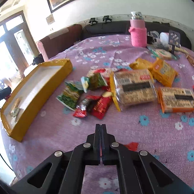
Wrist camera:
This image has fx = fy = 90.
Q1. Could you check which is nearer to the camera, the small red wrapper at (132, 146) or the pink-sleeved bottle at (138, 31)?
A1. the small red wrapper

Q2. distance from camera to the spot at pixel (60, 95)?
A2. around 19.9 centimetres

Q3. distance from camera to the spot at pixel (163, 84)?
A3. around 17.7 centimetres

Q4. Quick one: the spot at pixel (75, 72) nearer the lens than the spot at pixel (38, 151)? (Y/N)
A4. N

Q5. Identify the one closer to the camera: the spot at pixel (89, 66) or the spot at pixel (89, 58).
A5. the spot at pixel (89, 66)

